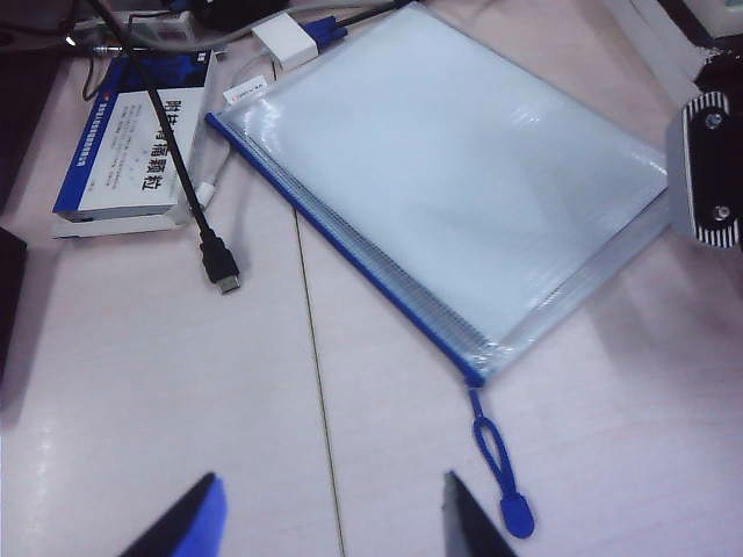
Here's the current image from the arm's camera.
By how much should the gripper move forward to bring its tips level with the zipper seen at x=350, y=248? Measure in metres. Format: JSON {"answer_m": 0.270}
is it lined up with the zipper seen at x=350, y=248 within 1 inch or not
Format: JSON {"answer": false}
